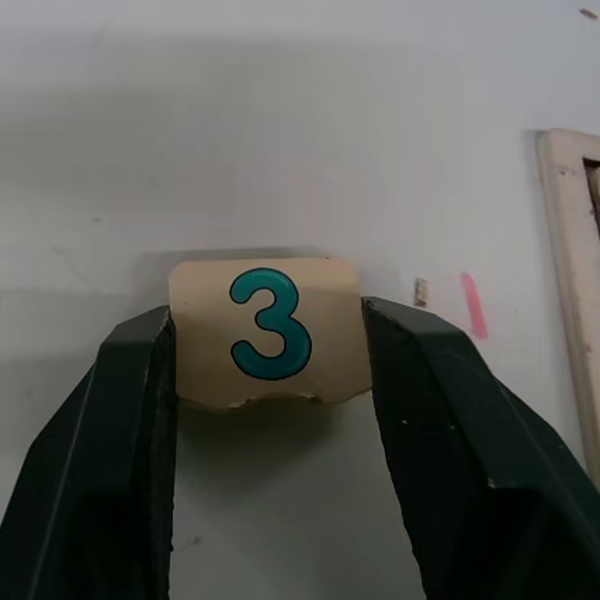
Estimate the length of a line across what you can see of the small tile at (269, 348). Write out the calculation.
Physical span: about 2.5 cm
Opposite edges: (265, 258), (272, 397)
Apparent span = sqrt((272 - 265)^2 + (397 - 258)^2) = 139 px
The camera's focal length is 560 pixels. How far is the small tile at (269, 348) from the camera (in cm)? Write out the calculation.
Distance from the camera = focal length * physical span / apparent span = 560 * 2.5 / 139 = 10.1 cm
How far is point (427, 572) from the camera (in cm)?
7.2
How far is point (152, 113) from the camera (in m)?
0.131
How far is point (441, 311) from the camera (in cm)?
11.8
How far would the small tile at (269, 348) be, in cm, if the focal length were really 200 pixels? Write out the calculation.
Distance from the camera = focal length * physical span / apparent span = 200 * 2.5 / 139 = 3.6 cm
